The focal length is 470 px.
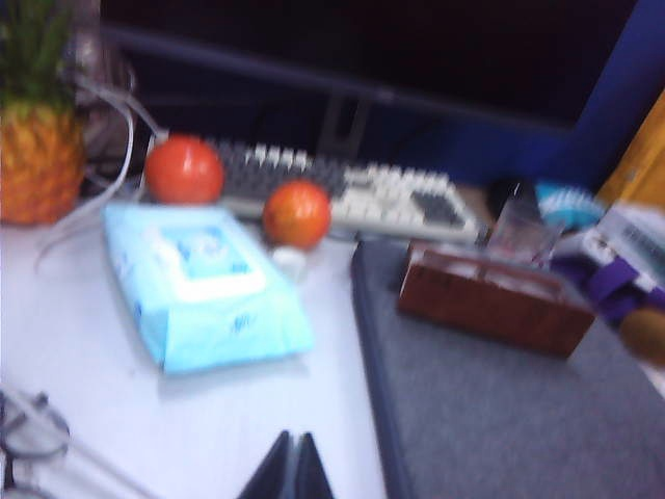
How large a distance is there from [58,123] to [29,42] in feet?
0.221

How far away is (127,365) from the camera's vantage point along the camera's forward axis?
1.115 feet

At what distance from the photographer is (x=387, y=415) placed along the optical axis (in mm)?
338

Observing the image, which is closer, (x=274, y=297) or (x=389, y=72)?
(x=274, y=297)

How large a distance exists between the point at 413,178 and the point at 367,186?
0.093 meters

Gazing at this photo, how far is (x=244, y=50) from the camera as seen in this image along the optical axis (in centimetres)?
49.5

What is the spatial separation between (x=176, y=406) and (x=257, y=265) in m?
0.139

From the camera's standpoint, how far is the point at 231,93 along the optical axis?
630 millimetres

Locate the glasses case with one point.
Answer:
(488,300)

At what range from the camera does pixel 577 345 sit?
418 millimetres

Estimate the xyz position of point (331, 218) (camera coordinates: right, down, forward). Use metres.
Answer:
(-0.011, -0.039, 0.580)

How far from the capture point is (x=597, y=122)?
2.696ft

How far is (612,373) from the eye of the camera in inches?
17.04

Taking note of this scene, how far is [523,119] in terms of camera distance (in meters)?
0.643

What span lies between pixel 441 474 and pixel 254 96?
521 millimetres

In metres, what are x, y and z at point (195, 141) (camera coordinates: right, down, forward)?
(-0.147, -0.110, 0.479)

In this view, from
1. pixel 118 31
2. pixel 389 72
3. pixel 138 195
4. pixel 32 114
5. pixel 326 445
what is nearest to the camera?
pixel 326 445

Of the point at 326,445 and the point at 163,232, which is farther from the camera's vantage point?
the point at 163,232
